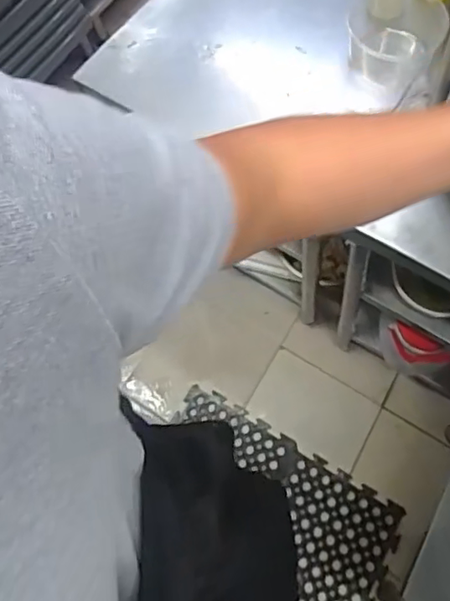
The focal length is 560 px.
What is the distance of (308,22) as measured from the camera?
802 millimetres

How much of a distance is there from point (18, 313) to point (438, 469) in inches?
55.41

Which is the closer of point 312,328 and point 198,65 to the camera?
point 198,65

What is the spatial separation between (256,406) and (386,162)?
116.6cm

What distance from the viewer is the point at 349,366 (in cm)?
150.1

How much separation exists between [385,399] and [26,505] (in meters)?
1.364

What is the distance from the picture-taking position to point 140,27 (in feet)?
2.705

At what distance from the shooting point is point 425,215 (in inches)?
27.94

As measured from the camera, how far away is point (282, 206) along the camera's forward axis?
40.2 cm

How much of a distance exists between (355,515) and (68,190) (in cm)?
138.7

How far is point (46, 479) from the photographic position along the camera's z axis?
0.681 ft

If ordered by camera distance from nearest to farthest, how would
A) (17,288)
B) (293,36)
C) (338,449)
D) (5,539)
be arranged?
(17,288) < (5,539) < (293,36) < (338,449)

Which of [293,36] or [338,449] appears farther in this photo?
[338,449]

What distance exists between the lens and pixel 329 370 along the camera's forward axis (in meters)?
1.511

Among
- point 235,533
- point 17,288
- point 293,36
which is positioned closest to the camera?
point 17,288

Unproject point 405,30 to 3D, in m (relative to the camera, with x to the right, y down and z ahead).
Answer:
(0.285, -0.426, 0.793)

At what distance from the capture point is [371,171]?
0.411 metres

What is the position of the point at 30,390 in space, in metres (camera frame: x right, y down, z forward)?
(-0.055, 0.023, 0.186)

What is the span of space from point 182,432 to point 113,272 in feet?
1.401

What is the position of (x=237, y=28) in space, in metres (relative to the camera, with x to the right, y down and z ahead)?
(0.018, -0.432, 0.827)

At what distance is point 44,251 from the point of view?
173mm

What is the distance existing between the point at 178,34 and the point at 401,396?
105.1 centimetres
